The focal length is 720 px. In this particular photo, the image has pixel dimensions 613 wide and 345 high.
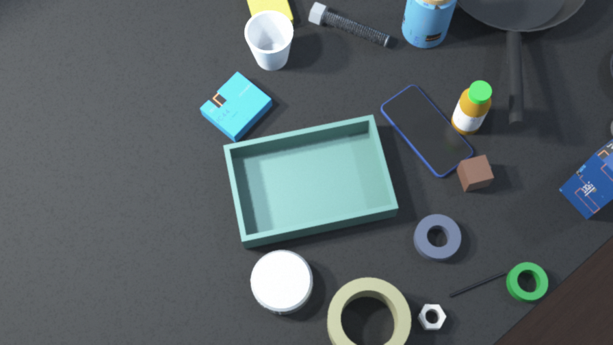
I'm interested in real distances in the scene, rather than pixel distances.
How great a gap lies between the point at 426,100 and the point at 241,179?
0.306 meters

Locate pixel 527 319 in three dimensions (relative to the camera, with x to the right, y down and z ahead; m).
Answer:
(0.556, 0.369, 1.820)

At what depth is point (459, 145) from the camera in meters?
1.081

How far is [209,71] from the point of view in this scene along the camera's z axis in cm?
113.8

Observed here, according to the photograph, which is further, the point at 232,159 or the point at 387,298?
the point at 232,159

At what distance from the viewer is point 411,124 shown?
109.4 cm

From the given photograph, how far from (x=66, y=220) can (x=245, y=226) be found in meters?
0.263

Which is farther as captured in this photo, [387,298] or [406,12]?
[406,12]

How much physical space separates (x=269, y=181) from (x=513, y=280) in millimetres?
373

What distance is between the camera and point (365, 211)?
101.3 centimetres

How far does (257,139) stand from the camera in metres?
1.053

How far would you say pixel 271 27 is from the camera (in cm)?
111.5

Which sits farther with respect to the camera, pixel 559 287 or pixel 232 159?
pixel 559 287

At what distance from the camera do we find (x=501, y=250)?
1034 millimetres

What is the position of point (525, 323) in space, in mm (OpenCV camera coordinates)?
(550, 378, 1816)

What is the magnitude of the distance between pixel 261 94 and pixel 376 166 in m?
0.204

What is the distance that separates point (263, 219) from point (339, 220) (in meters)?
0.116

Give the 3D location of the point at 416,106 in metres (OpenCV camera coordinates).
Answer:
(0.167, -0.101, 1.103)

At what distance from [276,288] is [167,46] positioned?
17.17 inches

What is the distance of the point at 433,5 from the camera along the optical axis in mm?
1034

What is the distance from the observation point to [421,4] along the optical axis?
1.038 m

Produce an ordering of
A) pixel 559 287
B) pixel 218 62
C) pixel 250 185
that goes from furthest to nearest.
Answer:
pixel 559 287, pixel 218 62, pixel 250 185

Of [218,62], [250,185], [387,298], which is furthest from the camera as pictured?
[218,62]
